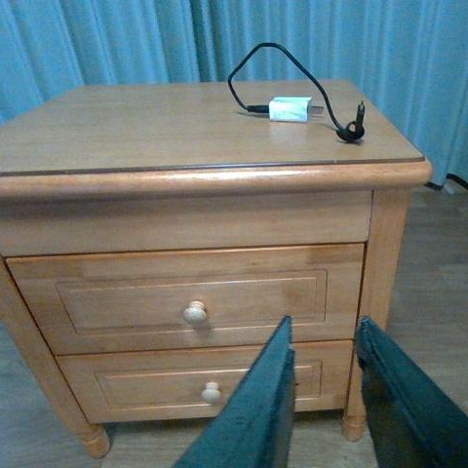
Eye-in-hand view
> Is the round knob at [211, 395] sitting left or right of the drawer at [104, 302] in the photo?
right
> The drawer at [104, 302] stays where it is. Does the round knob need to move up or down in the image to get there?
up
